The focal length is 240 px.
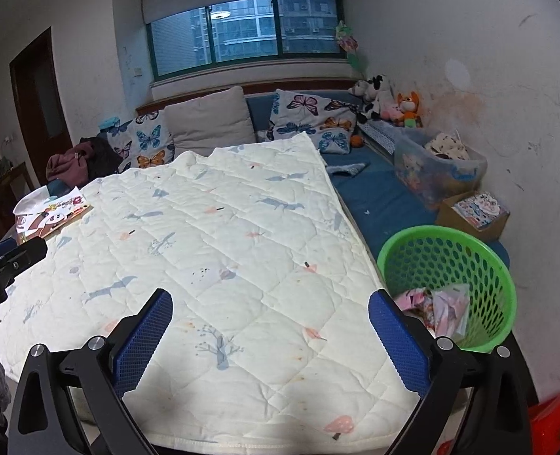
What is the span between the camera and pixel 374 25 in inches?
50.85

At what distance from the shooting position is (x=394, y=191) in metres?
1.025

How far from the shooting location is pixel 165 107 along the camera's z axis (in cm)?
149.2

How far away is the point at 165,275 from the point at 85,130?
7.442 ft

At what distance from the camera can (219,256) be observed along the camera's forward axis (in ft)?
1.125

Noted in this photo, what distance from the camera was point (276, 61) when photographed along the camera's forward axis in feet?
6.478

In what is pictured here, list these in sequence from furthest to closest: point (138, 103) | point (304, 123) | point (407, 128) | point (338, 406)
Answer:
point (138, 103), point (304, 123), point (407, 128), point (338, 406)

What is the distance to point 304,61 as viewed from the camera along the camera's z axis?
77.33 inches

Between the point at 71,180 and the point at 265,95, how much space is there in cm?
157.5

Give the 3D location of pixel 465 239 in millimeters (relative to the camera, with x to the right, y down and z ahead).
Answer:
(360, 25, 372)

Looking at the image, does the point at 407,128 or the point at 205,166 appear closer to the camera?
the point at 205,166

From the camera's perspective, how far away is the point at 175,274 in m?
0.317

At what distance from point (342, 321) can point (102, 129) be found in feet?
7.466

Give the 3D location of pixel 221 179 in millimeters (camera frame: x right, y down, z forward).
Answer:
(-136, -110, 545)

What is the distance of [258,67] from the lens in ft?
6.488

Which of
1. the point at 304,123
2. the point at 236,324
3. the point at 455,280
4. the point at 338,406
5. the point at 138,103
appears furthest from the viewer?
the point at 138,103

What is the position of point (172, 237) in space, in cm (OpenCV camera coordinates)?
(-18.1, 1.8, 38.3)

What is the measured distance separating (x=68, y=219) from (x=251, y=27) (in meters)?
2.430

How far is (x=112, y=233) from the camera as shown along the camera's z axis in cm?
41.2

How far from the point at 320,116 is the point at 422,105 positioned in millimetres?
686

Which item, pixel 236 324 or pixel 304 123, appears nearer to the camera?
pixel 236 324

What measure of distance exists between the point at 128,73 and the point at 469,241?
8.023ft
